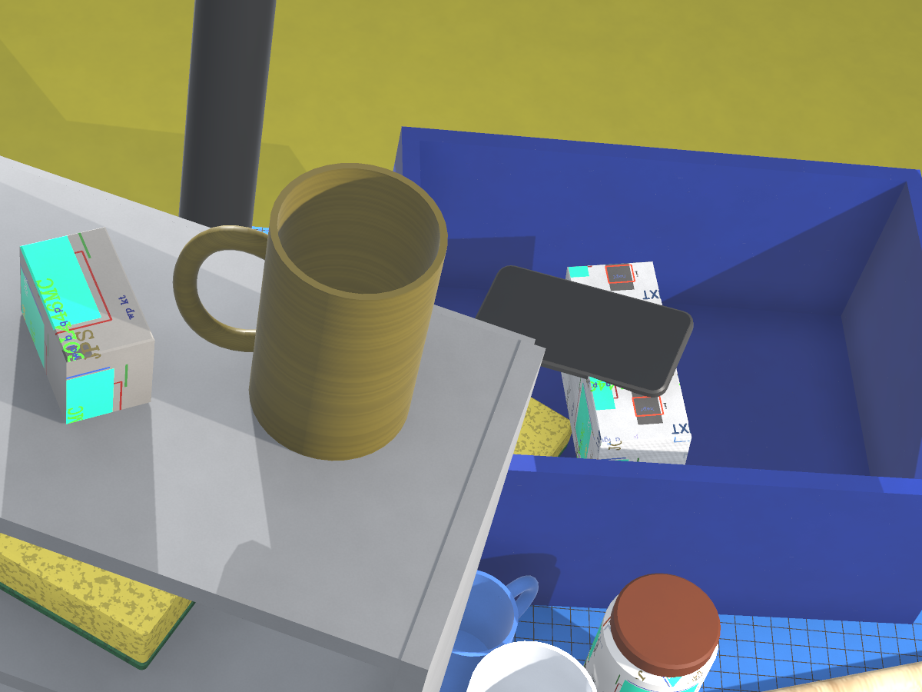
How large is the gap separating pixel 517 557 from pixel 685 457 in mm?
138

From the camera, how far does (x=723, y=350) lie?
1.656 m

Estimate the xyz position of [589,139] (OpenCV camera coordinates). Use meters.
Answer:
(0.193, -0.309, 3.091)

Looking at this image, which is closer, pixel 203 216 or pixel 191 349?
pixel 191 349

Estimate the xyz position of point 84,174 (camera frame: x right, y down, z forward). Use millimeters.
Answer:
(-529, -240, 2895)

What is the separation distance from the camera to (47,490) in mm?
850

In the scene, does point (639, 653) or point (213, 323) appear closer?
point (213, 323)

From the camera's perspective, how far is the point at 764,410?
1625mm

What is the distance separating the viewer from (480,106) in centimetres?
309.7

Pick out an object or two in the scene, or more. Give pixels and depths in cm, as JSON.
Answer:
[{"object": "mug", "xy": [317, 333], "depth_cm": 81.4}, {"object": "phone", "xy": [590, 329], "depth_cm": 147.4}]

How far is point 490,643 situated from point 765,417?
31.8 cm

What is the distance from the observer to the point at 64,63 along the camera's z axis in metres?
3.019

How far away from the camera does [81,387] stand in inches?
33.63

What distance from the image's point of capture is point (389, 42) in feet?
10.333

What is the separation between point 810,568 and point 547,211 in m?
0.340

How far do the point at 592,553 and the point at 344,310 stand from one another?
667mm

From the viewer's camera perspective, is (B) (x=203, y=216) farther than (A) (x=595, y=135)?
No

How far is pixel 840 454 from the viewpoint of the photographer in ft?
5.285
